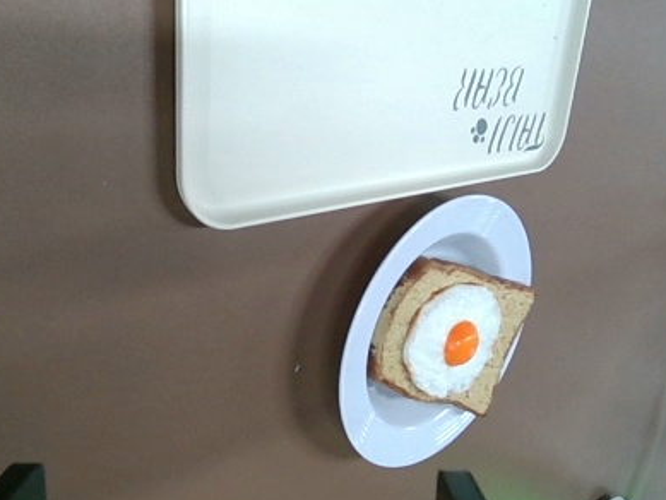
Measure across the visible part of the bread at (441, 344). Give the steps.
Physical span ~ 10.7 cm
Endpoints: (418, 399), (473, 269)
Apparent span = sqrt((473 - 418)**2 + (399 - 269)**2) = 141 px
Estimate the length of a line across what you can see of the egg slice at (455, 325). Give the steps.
Physical span ~ 8.6 cm
Endpoints: (433, 394), (469, 287)
Apparent span = sqrt((469 - 433)**2 + (394 - 287)**2) = 113 px
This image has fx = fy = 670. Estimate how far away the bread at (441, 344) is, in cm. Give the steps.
Depth = focal length * physical span / apparent span = 670 * 10.7 / 141 = 50.8 cm
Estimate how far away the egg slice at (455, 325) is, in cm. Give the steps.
Depth = focal length * physical span / apparent span = 670 * 8.6 / 113 = 51.0 cm
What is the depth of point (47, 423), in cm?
35.0
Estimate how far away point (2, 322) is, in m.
0.32
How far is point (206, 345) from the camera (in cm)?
40.2
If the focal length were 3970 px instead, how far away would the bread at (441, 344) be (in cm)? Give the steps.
Depth = focal length * physical span / apparent span = 3970 * 10.7 / 141 = 301.3 cm
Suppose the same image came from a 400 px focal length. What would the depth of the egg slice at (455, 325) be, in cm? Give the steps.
Depth = focal length * physical span / apparent span = 400 * 8.6 / 113 = 30.4 cm
